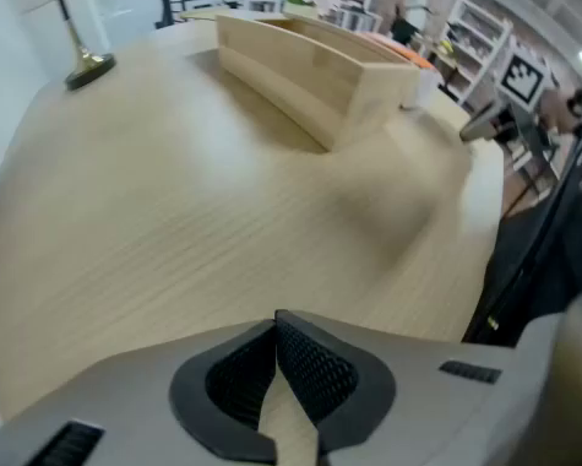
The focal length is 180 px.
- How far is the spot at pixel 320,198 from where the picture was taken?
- Its depth is about 15.2 cm.
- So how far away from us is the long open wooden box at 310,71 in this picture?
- Around 12.2 cm.
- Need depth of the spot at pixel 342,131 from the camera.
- 14.6 cm from the camera.
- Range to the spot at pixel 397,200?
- About 16.8 cm from the camera.
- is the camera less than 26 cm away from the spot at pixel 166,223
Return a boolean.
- True
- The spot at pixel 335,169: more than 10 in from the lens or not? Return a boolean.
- False
